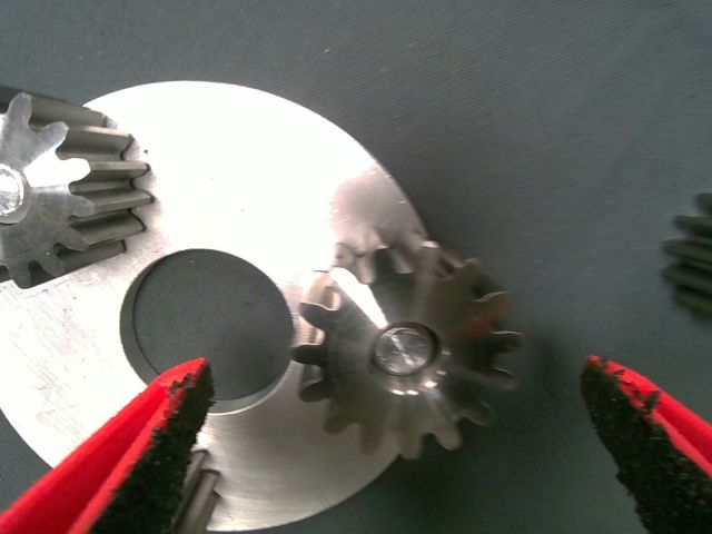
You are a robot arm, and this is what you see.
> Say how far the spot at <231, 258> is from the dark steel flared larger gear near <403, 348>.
Straight line: 2 in.
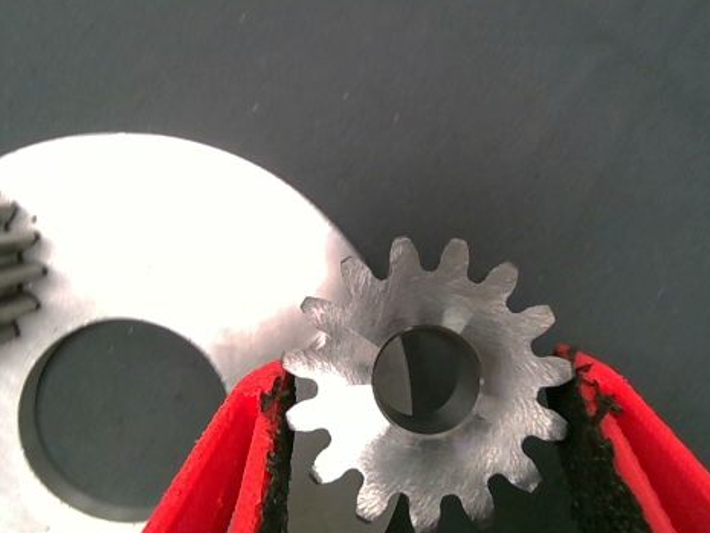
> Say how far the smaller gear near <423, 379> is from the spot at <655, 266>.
Straight line: 3 in.
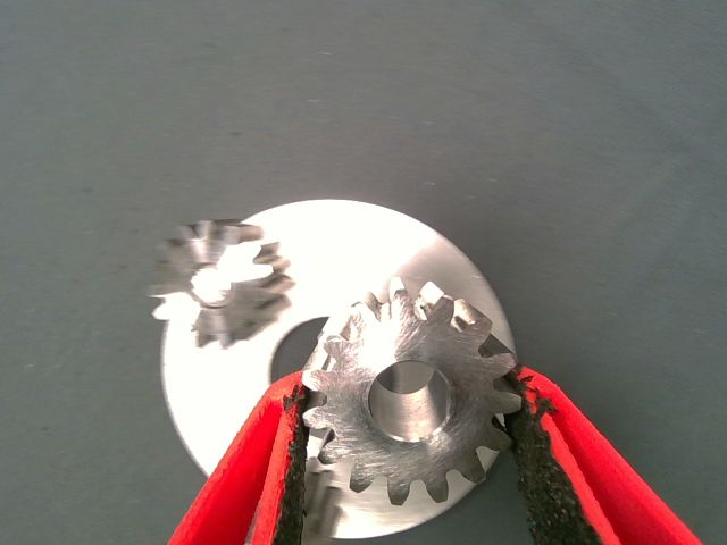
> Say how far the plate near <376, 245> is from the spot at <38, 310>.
Straight line: 6 in.
